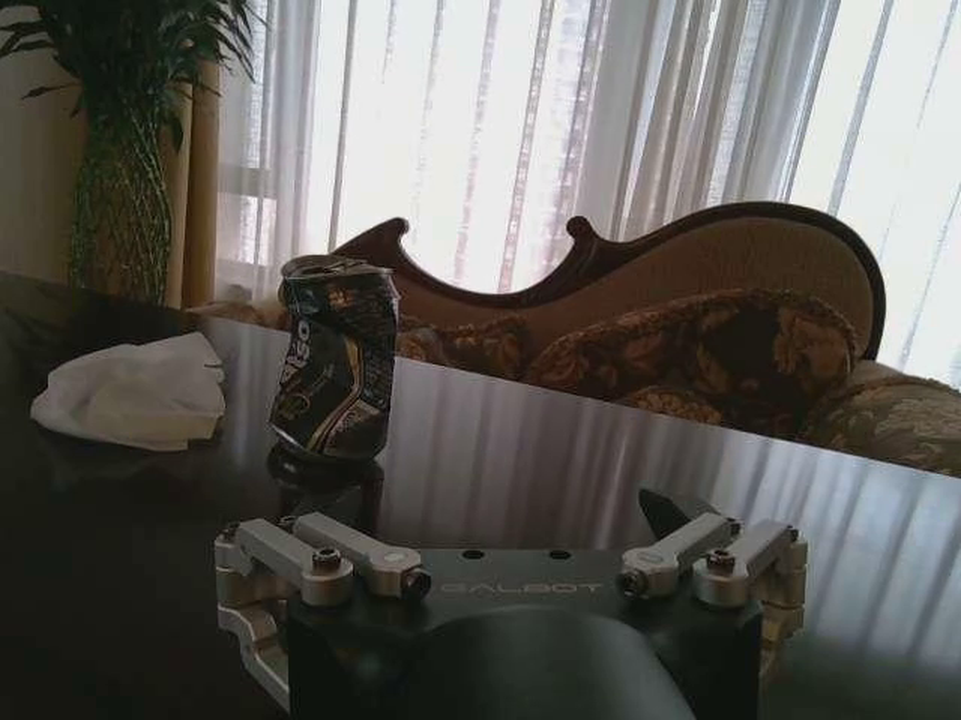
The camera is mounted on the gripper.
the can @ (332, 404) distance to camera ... 28.6 centimetres
